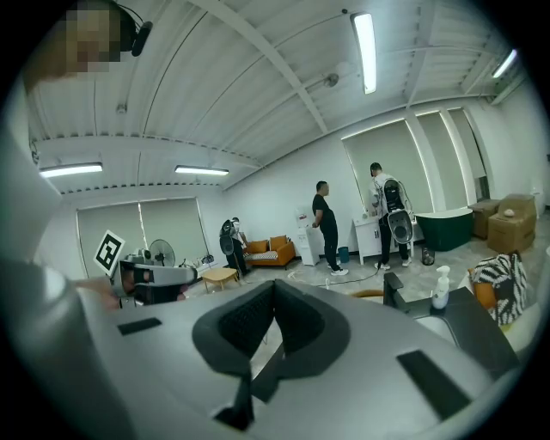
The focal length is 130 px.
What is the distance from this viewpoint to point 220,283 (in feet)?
6.540

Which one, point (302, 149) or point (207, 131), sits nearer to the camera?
point (207, 131)

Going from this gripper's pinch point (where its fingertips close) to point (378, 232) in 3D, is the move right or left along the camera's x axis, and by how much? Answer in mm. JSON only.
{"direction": "right", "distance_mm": 1762}

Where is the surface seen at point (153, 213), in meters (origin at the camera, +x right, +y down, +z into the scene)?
(-3.284, -0.134, 2.782)

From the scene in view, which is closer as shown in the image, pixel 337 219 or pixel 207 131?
pixel 207 131

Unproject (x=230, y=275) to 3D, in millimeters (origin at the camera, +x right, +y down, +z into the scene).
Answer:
(-763, 1011, 2126)

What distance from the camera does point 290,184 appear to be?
3.114m

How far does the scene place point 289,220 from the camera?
10.698ft

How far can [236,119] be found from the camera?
5.450 ft

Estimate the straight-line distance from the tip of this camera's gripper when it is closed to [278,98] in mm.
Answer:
2193

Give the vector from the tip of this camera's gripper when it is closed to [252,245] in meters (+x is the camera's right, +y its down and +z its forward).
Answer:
(-0.633, 0.744, 3.650)

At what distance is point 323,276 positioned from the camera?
6.905 ft

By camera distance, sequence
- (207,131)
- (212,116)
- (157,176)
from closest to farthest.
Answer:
(212,116), (207,131), (157,176)

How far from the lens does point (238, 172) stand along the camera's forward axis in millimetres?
3747

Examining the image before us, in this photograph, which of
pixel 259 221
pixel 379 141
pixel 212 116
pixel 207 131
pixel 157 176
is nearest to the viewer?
pixel 212 116

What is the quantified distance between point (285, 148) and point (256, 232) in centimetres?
247.0

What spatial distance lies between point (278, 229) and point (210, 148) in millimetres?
2497

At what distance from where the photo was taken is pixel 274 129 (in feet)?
7.134

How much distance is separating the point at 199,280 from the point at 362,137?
5.270 meters

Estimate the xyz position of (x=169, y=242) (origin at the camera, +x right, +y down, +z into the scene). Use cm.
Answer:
(-290.4, 68.0, 301.7)

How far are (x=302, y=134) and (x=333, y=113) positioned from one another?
30.94 inches

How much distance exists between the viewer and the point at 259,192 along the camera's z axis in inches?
143.05

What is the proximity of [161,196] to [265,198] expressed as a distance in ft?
9.755

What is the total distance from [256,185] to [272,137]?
152.6 centimetres

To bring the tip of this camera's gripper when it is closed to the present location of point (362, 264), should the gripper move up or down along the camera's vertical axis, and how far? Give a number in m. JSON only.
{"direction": "down", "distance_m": 0.782}

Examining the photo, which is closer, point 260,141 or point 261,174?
point 260,141

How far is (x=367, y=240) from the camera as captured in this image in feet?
6.374
